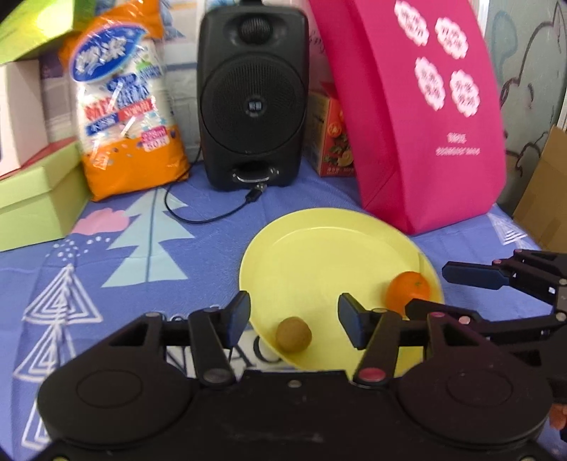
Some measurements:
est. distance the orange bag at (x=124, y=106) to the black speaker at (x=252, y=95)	163 mm.
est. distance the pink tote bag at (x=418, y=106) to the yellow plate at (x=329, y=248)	195 mm.
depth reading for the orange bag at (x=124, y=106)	249 mm.
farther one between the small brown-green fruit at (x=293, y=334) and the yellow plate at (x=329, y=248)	The yellow plate.
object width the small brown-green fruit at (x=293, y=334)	26 mm.
